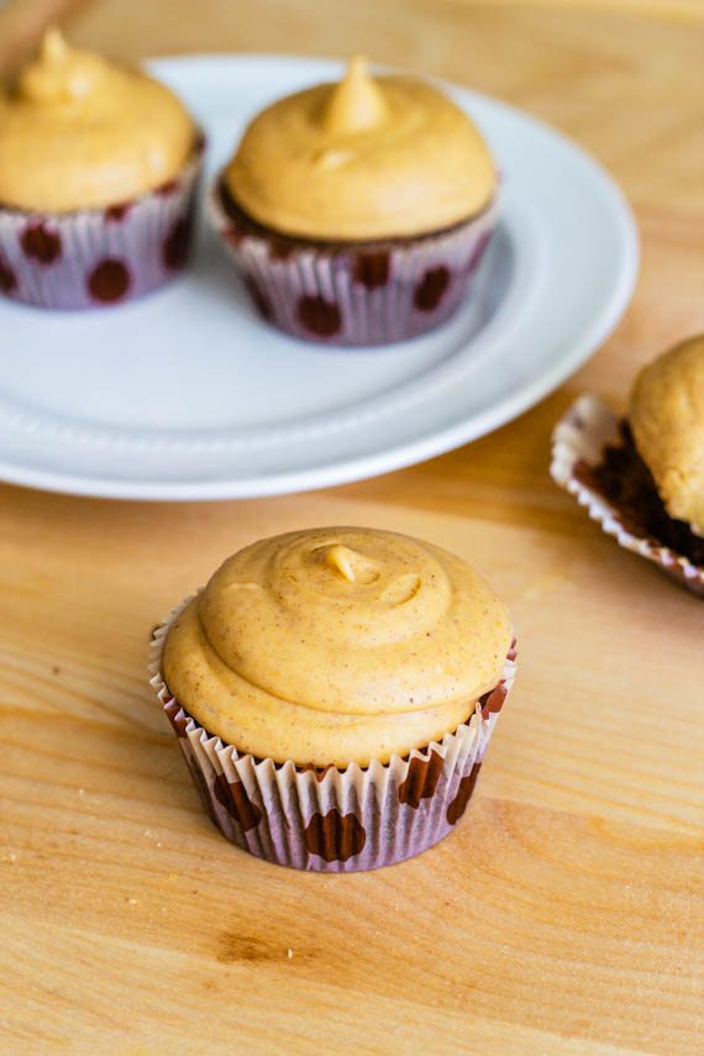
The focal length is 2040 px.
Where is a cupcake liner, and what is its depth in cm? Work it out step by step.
Position in the image: (335, 794)
Edge pixels: (194, 782), (471, 794)
Apparent size = √((471 − 194)² + (794 − 782)²) = 277 px
Physical size ≈ 5.4 cm
Distance from the camera = focal length × physical size ÷ apparent size = 2040 × 5.4 ÷ 277 = 39.8 cm
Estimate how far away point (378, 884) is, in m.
0.41
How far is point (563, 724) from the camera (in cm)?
43.8
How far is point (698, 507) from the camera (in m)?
0.45
